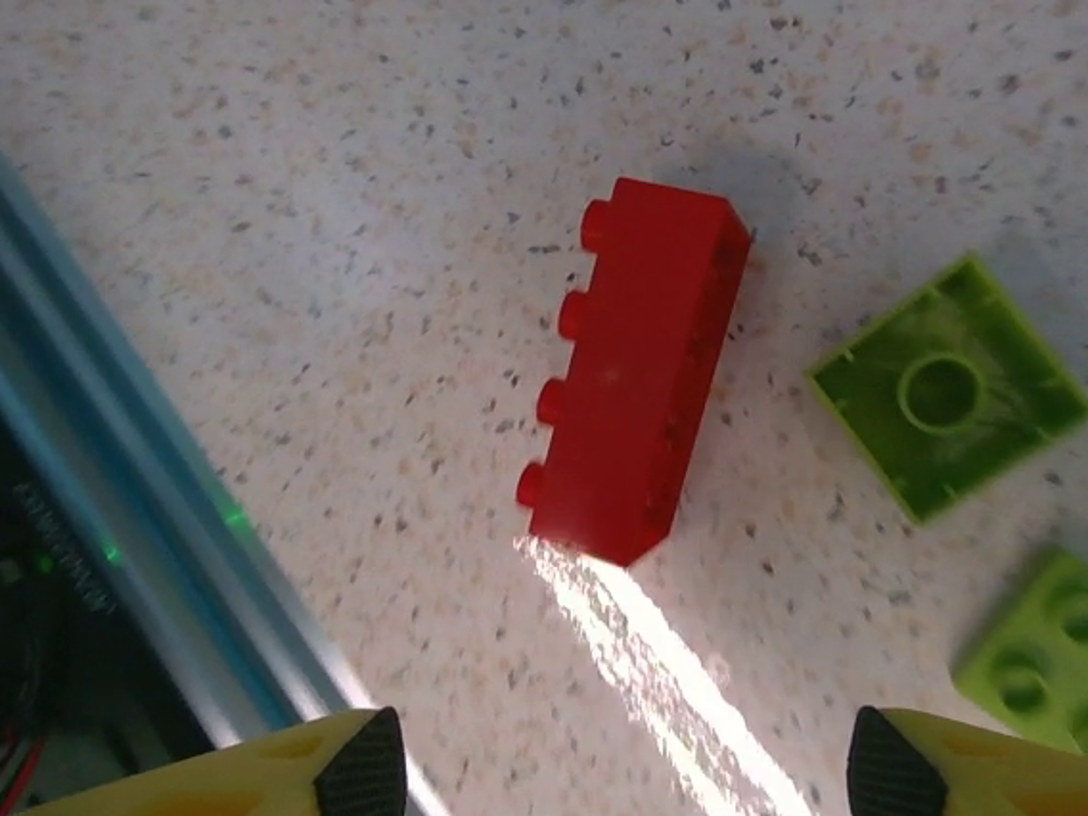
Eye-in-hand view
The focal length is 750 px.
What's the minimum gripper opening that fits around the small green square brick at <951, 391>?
The small green square brick at <951, 391>: about 3.0 cm.
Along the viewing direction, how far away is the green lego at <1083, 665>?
That's 12.6 cm.
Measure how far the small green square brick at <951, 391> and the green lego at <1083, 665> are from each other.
5.3 cm
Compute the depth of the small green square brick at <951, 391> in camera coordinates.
That's 12.1 cm.
